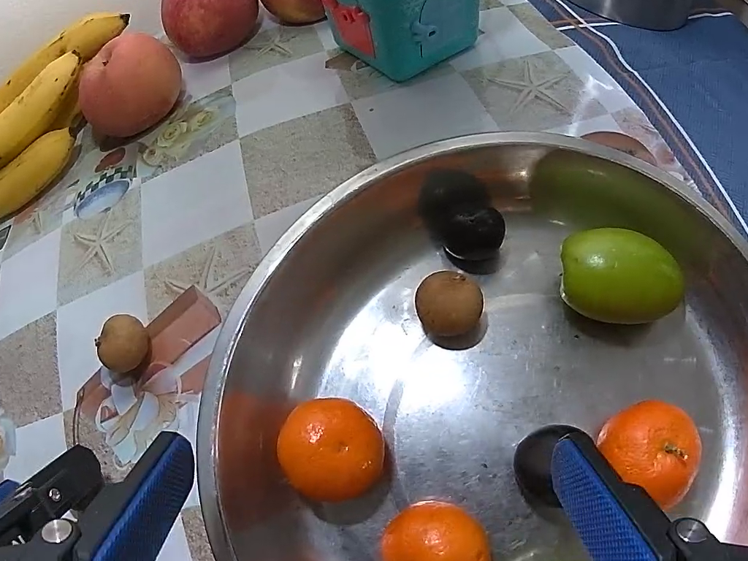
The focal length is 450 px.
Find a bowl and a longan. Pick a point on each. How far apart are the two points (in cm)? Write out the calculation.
Bowl: pixel (215, 416), depth ≈ 14.6 cm
Longan: pixel (449, 304), depth ≈ 15.8 cm
Offset across the image ≈ 9.0 cm
Depth offset = 15.8 − 14.6 = 1.2 cm
Total distance = √(offset across the image² + depth offset²) = √(9.0² + 1.2²) = 9.1 cm
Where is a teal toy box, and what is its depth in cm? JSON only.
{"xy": [409, 14], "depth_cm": 18.6}
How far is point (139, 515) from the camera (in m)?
0.077
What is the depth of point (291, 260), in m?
0.165
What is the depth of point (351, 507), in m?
0.157
